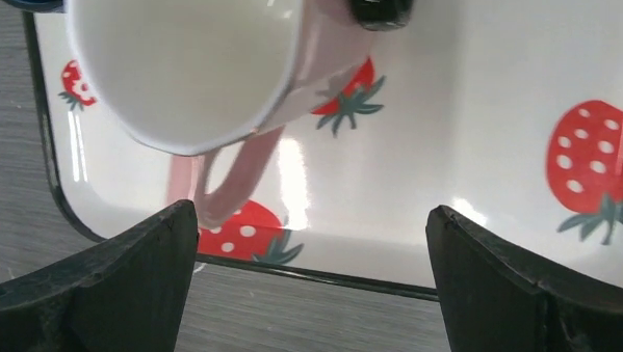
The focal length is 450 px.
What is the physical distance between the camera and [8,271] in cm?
37.4

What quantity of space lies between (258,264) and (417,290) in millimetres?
93

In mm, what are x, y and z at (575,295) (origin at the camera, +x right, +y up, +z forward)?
(44, -20, 74)

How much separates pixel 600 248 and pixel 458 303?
5.01 inches

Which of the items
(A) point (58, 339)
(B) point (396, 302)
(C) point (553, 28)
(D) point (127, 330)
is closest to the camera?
(A) point (58, 339)

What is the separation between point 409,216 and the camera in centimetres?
23.4

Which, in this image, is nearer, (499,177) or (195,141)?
(195,141)

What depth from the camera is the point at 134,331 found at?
103 millimetres

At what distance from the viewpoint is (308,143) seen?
9.65 inches

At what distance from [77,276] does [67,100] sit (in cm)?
25.2

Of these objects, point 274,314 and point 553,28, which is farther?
point 274,314

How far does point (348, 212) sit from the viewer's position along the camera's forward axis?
0.246 meters

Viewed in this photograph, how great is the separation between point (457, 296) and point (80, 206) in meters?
0.272

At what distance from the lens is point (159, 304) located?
117 millimetres

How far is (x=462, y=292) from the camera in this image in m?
0.115

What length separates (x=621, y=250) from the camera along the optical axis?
0.197 meters

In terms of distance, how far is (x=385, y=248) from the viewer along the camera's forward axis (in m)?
0.242

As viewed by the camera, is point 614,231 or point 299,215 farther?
point 299,215

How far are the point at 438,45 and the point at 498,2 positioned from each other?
0.031 m

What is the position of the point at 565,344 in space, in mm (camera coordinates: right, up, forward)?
(38, -25, 67)

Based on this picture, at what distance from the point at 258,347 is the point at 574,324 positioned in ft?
0.856

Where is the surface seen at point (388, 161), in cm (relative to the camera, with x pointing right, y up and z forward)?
(4.0, 0.8, 23.1)

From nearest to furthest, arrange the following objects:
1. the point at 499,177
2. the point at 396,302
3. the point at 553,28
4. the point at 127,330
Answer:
the point at 127,330 < the point at 553,28 < the point at 499,177 < the point at 396,302
